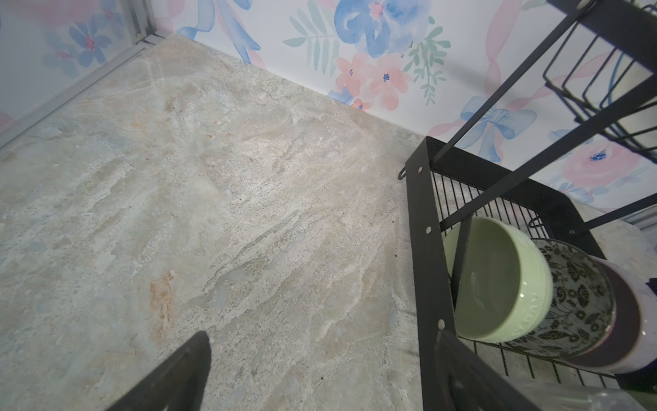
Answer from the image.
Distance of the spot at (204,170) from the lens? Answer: It's 28.3 centimeters away.
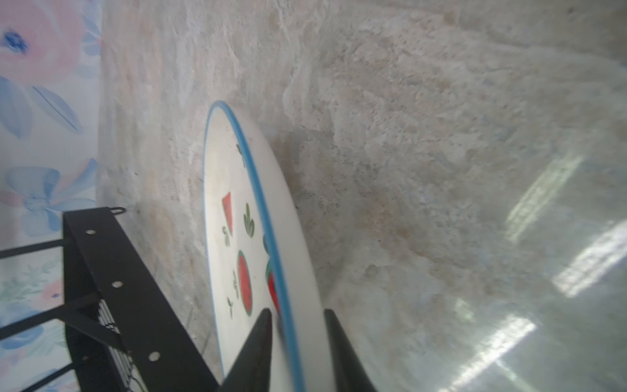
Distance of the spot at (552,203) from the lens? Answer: It's 9.1 centimeters away.
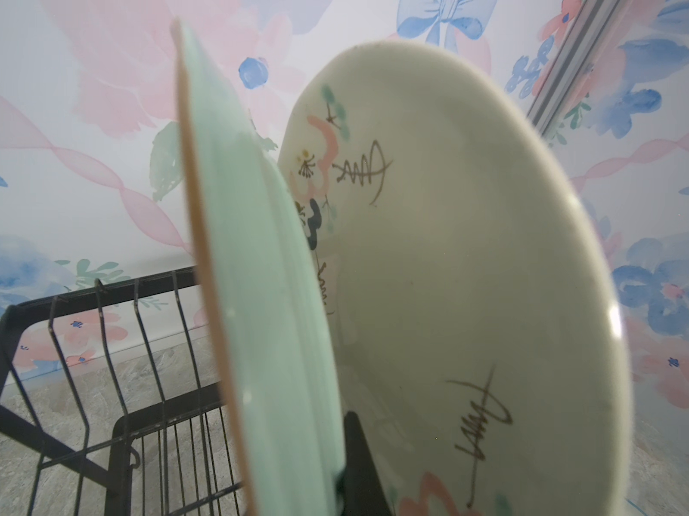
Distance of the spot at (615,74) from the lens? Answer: It's 46.0 centimeters away.
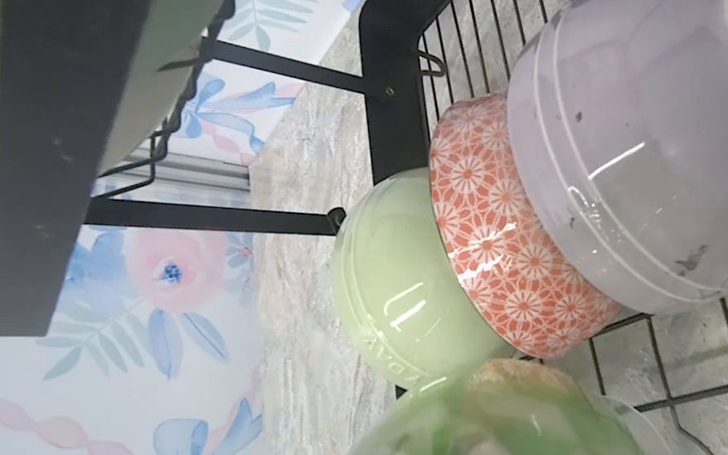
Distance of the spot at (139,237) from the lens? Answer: It's 82.5 centimeters away.
